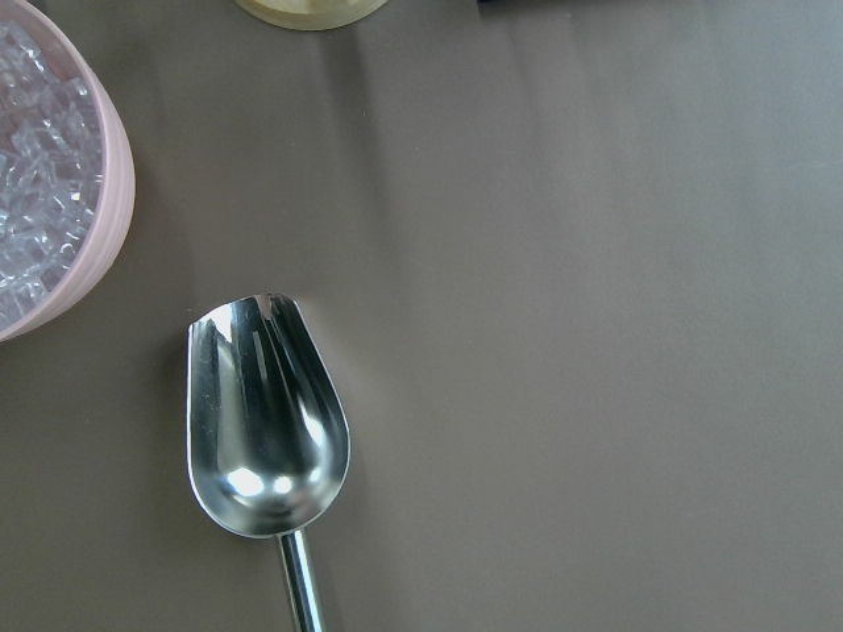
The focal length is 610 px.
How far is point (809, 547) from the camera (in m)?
0.392
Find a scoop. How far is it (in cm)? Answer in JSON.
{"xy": [268, 421], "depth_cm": 37.5}
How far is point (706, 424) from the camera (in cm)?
39.5
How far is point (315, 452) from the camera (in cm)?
37.0
